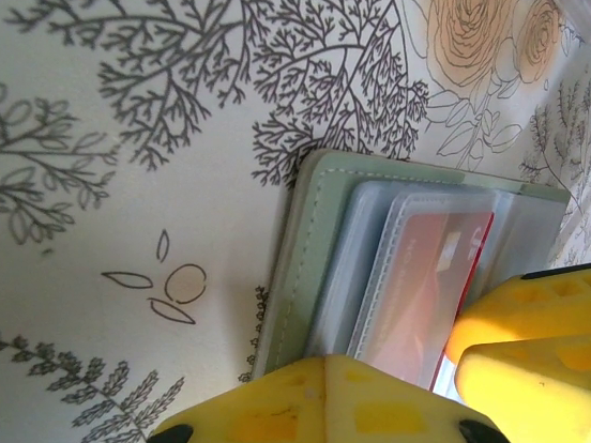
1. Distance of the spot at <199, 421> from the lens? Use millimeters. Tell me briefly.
Roughly 66 mm from the viewpoint.
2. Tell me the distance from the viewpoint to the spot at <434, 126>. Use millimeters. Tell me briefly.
Approximately 101 mm.
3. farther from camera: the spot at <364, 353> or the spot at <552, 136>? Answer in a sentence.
That would be the spot at <552, 136>.
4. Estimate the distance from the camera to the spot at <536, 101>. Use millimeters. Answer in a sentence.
That's 136 mm.
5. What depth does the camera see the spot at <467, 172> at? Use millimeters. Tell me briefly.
Depth: 117 mm.
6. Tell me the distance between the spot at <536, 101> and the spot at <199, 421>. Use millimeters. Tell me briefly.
Straight line: 140 mm.
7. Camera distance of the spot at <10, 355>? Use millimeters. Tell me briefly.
56 mm.
